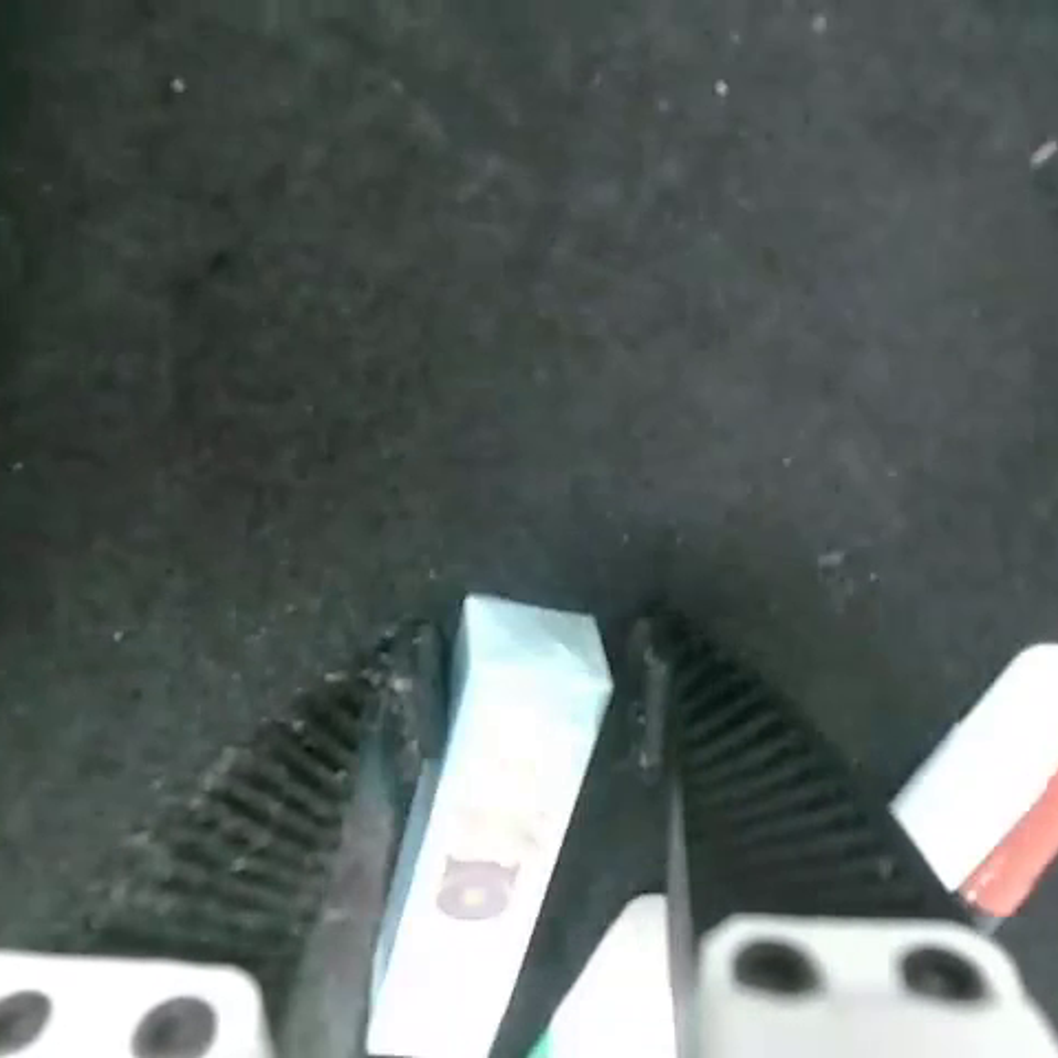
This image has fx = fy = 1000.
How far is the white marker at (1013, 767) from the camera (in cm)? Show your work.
Real size ~ 1.3 cm
Opposite edges: (961, 722), (1042, 793)
Size in pixels = sqrt((1042 - 961)**2 + (793 - 722)**2) = 108 px
Depth = focal length * real size / size in pixels = 1000 * 1.3 / 108 = 12.0 cm
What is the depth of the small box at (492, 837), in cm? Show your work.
Real size ~ 1.8 cm
Opposite edges: (411, 817), (556, 854)
Size in pixels = sqrt((556 - 411)**2 + (854 - 817)**2) = 150 px
Depth = focal length * real size / size in pixels = 1000 * 1.8 / 150 = 12.0 cm
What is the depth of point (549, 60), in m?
0.095
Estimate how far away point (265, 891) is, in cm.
8.7
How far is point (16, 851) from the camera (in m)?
0.131
